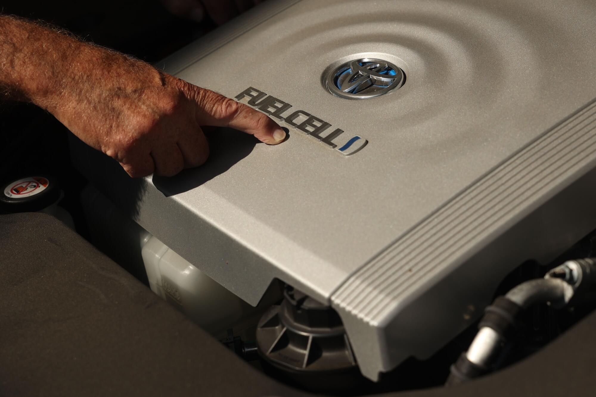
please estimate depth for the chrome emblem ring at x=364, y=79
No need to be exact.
I'd say 89 cm.
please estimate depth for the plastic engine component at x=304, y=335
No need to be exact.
I'd say 75 cm.
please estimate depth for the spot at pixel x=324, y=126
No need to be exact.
I'd say 84 cm.
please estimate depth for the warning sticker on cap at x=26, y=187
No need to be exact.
I'd say 94 cm.
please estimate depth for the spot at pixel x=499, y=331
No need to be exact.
I'd say 69 cm.
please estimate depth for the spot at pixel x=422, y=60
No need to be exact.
I'd say 89 cm.
